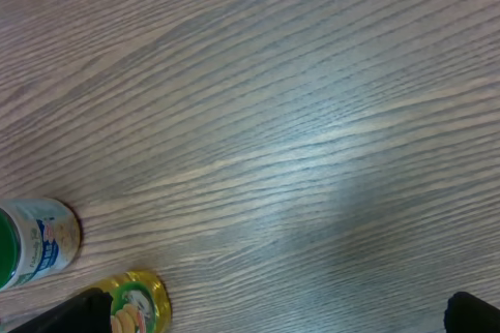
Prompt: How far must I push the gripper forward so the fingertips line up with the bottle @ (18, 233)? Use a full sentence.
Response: The fingertips would draw even with the bottle @ (18, 233) after a forward move of 122mm.

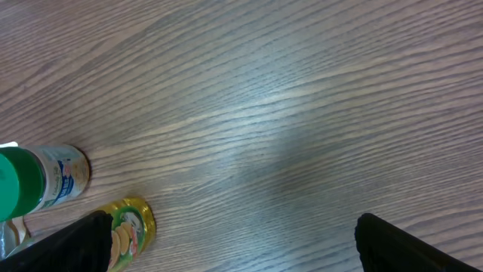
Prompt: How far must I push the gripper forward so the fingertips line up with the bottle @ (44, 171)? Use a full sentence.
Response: The fingertips would draw even with the bottle @ (44, 171) after a forward move of 121mm.

